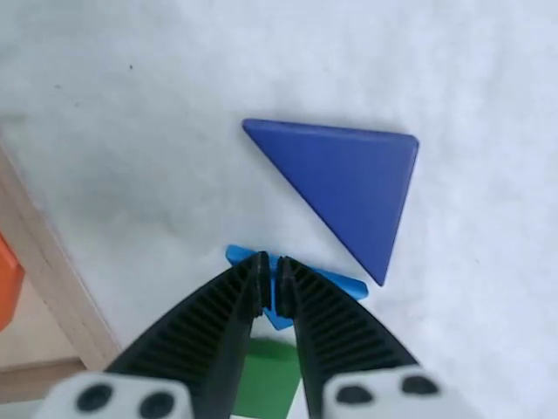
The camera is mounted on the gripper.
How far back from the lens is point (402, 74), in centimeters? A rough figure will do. Approximately 10 cm.
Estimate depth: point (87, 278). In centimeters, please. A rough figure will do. About 13 cm.
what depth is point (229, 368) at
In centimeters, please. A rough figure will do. About 9 cm.
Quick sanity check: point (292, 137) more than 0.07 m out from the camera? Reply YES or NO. YES
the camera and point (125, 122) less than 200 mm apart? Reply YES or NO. YES
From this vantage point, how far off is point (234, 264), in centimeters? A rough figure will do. 11 cm or so.
